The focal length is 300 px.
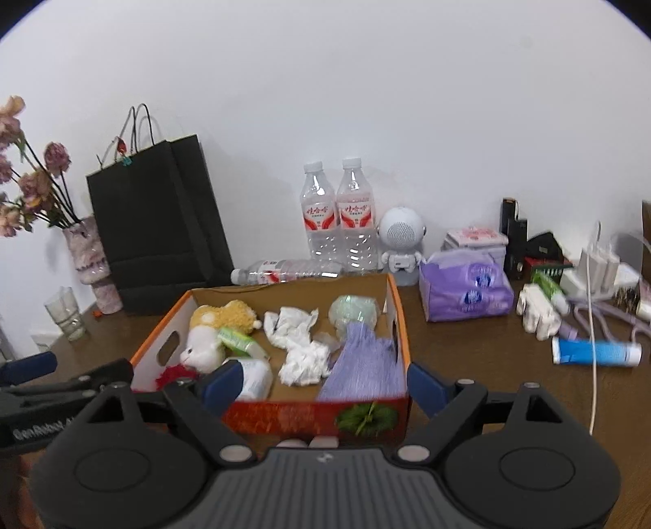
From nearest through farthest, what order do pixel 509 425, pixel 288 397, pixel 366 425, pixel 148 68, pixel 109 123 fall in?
pixel 509 425 < pixel 366 425 < pixel 288 397 < pixel 148 68 < pixel 109 123

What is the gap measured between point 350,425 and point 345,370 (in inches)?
2.72

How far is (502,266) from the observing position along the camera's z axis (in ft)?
1.580

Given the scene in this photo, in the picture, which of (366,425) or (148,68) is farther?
(148,68)

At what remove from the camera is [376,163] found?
1.636 ft

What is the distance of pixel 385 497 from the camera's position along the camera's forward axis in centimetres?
4.4

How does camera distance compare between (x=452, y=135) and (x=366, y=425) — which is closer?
(x=366, y=425)

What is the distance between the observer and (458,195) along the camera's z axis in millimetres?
509

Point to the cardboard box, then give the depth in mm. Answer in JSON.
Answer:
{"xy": [401, 322], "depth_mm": 323}

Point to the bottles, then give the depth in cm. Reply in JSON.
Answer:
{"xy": [333, 220], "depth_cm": 50.9}

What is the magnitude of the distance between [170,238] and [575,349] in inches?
25.91

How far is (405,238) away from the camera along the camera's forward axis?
0.493 metres

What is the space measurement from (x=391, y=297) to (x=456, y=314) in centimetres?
10.8

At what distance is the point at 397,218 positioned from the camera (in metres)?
0.488

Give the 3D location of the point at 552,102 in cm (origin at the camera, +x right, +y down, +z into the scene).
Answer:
(44.4, -37.3, 37.4)

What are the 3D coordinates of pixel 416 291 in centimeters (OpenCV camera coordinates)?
(15.7, -0.3, 50.5)

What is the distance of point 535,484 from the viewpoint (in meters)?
0.039

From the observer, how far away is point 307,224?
0.516 metres

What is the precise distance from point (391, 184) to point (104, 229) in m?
0.576
